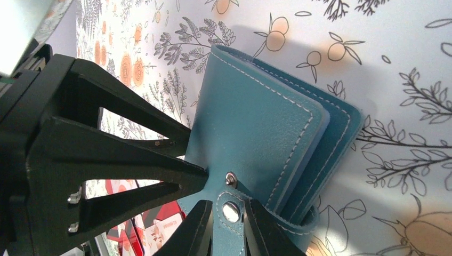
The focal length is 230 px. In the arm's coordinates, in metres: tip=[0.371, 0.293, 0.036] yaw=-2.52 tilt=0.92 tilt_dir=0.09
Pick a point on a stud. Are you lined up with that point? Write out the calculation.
Stud: pixel (229, 178)
Spot straight below the gripper: (241, 208)
Gap right in the image: about -0.011 m
Gap up in the image: about 0.010 m
Image right, in the arm's axes = (cos(yaw), sin(yaw)) = (cos(-2.52), sin(-2.52)) = (-0.813, -0.582)
Image up, in the arm's axes = (-sin(yaw), cos(yaw)) = (0.582, -0.813)
Move = gap right * image right + gap up * image up = -0.011 * (-0.813, -0.582) + 0.010 * (0.582, -0.813) = (0.015, -0.002) m
Goal = tip + move = (0.371, 0.293) + (0.015, -0.002) = (0.386, 0.291) m
Length of the move = sqrt(0.015^2 + (-0.002)^2) = 0.015 m
Lined up (within 0.02 m)? 0.015 < 0.02, so yes
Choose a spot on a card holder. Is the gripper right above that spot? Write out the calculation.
Card holder: pixel (256, 117)
Spot straight below the gripper: (241, 208)
Gap right in the image: about 0.007 m
Gap up in the image: about 0.039 m
Image right, in the arm's axes = (cos(yaw), sin(yaw)) = (cos(-2.52), sin(-2.52)) = (-0.813, -0.582)
Image up, in the arm's axes = (-sin(yaw), cos(yaw)) = (0.582, -0.813)
Move = gap right * image right + gap up * image up = 0.007 * (-0.813, -0.582) + 0.039 * (0.582, -0.813) = (0.017, -0.036) m
Goal = tip + move = (0.371, 0.293) + (0.017, -0.036) = (0.388, 0.257) m
Length of the move = sqrt(0.017^2 + (-0.036)^2) = 0.040 m
Lined up (within 0.02 m)? 0.040 >= 0.02, so no
